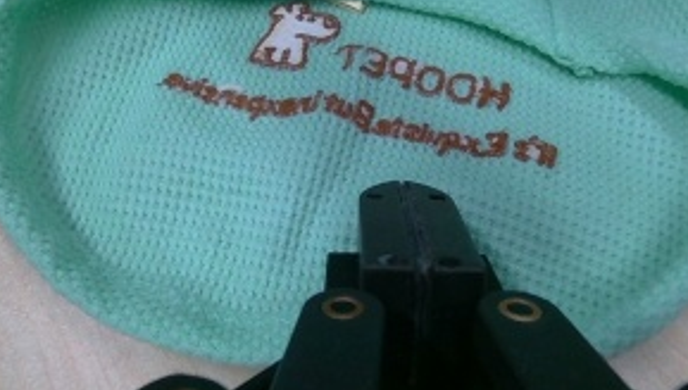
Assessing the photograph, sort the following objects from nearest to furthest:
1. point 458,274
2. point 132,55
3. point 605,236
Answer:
point 458,274
point 605,236
point 132,55

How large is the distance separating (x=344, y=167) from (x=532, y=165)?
36 mm

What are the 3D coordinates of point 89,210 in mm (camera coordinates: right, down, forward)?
(-48, 3, 98)

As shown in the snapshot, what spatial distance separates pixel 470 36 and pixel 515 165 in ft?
0.11

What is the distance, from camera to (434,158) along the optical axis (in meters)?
0.10

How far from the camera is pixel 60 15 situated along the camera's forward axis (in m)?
0.12

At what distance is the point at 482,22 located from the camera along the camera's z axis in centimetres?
11.4

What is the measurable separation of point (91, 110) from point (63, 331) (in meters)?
0.05

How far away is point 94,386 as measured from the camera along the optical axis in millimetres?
106

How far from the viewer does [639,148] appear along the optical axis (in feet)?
0.35

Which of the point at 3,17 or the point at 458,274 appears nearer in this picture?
the point at 458,274

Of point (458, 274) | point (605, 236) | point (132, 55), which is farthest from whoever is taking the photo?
point (132, 55)

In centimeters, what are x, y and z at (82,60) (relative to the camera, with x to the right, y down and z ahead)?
(-5.9, -3.1, 11.7)

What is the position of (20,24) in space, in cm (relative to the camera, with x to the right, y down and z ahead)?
(-7.0, -3.7, 11.2)

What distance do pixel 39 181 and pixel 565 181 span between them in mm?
102

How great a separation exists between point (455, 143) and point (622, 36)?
0.04m

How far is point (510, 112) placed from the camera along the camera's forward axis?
0.344 feet

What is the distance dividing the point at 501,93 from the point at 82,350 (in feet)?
0.34

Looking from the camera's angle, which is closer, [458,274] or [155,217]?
[458,274]

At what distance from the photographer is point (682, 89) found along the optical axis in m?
0.10

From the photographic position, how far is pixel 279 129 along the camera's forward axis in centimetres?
10.3

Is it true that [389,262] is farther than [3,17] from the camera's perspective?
No

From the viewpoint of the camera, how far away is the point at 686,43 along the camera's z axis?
0.354ft
